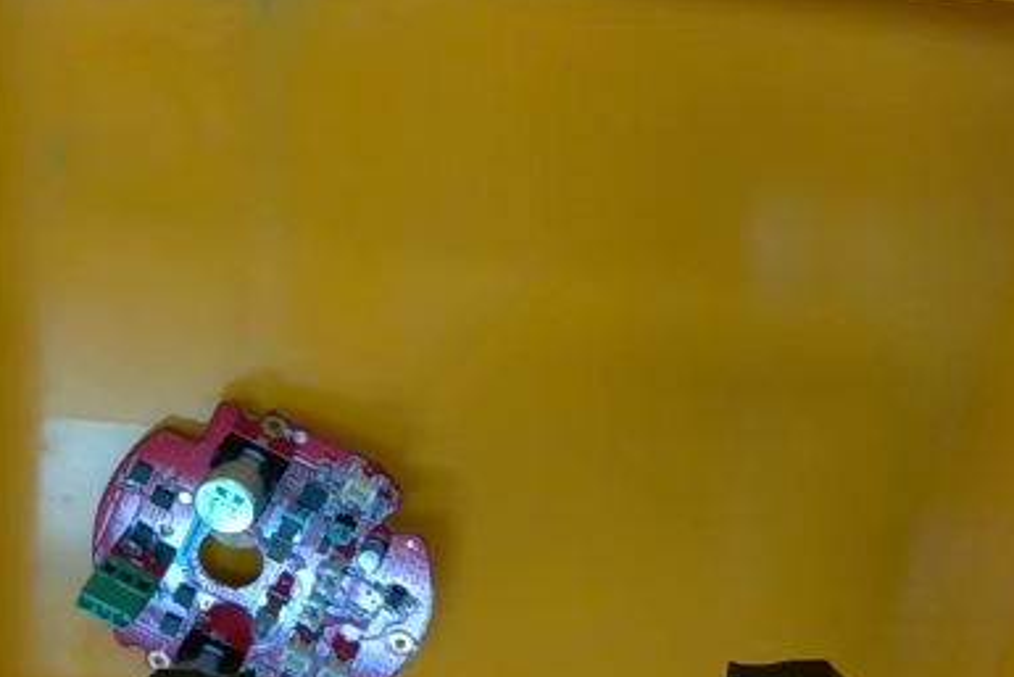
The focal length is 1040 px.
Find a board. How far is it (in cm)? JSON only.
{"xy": [262, 580], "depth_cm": 27.0}
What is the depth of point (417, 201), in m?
0.24
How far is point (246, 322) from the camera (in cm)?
25.4
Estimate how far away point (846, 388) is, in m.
0.27
